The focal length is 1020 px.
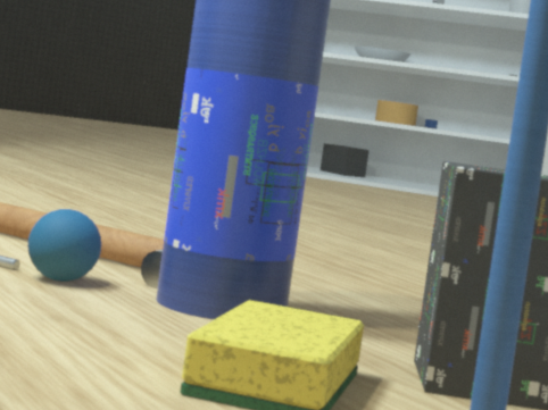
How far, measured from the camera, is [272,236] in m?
0.65

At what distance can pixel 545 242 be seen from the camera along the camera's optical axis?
0.53 metres

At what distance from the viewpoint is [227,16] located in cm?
63.3

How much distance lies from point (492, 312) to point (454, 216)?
0.328 feet

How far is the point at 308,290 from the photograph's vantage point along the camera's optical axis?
2.631 ft

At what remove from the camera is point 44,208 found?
1074mm

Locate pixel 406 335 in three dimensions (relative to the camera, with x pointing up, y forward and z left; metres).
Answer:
(-0.086, 0.681, -0.088)

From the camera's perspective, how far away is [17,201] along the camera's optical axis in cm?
109.9

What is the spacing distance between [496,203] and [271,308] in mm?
132

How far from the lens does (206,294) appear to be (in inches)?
25.44

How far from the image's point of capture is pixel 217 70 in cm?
63.8

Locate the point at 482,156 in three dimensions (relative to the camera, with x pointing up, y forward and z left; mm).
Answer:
(114, 2376, -486)

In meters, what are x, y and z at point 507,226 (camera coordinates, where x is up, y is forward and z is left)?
(-0.009, 0.436, -0.099)

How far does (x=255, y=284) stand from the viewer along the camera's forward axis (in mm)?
649
